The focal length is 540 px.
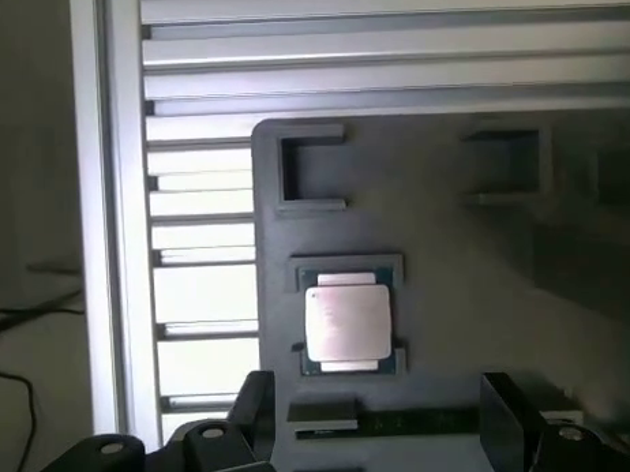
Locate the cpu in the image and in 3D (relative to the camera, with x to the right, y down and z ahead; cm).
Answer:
[347,325], at (1.6, 4.3, 26.2)

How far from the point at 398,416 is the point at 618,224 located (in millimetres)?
150

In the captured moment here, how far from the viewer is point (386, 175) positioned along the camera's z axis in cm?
27.1

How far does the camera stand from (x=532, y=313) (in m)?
0.274

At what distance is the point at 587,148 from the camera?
266 millimetres

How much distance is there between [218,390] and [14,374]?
1.060m

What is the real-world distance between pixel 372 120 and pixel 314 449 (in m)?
0.163

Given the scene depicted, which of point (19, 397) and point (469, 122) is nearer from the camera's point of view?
point (469, 122)

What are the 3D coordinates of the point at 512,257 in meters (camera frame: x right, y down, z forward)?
(0.101, 0.011, 0.272)

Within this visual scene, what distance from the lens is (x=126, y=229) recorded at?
28.6cm

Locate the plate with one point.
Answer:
[461,293]

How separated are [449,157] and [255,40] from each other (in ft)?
0.383

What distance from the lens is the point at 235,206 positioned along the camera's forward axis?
0.926ft

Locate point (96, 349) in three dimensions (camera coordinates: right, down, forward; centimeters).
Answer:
(-11.4, 6.0, 28.7)

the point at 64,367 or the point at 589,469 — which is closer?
the point at 589,469

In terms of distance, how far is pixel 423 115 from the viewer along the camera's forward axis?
0.881 feet

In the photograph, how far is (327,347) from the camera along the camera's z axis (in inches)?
10.33

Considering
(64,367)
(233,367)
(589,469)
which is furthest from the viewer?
(64,367)

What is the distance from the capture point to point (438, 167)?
270mm
